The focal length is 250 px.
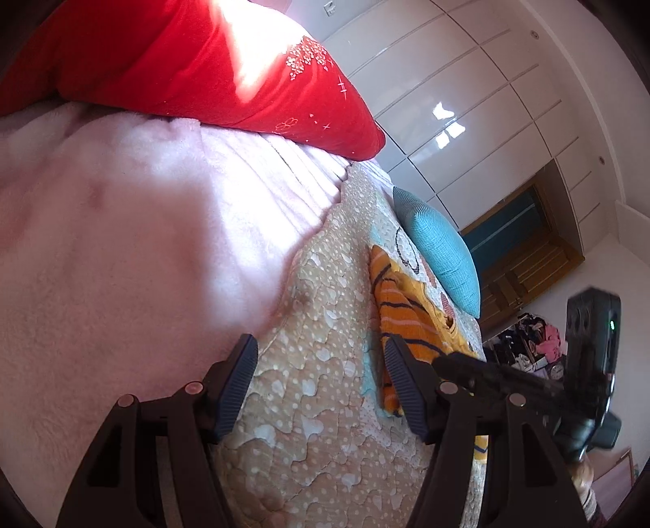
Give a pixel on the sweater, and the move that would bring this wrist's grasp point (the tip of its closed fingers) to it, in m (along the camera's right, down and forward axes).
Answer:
[402,309], offset (0.085, 0.004, 0.119)

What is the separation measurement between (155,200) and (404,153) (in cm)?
216.0

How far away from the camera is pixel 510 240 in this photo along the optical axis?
2.81 meters

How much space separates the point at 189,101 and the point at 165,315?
0.603 ft

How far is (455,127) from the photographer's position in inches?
64.66

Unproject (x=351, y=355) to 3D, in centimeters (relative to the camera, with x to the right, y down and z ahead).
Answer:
(2.4, 6.8, 19.6)

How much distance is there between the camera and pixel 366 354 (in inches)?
8.46

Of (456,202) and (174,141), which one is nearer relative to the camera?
(174,141)

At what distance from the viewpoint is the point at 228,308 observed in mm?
133

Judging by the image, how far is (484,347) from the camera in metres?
2.12

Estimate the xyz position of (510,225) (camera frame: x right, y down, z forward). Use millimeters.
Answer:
(2638, -656, 2709)

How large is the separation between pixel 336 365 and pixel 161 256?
0.449 ft

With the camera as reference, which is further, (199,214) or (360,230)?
(360,230)

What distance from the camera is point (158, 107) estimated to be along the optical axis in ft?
0.47

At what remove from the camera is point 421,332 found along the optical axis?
0.23m

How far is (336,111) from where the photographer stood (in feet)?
1.13

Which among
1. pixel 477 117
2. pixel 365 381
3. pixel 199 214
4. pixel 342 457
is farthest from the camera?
pixel 477 117

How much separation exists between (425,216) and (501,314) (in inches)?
100.02

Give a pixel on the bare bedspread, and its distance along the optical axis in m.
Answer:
(325,406), 0.140 m
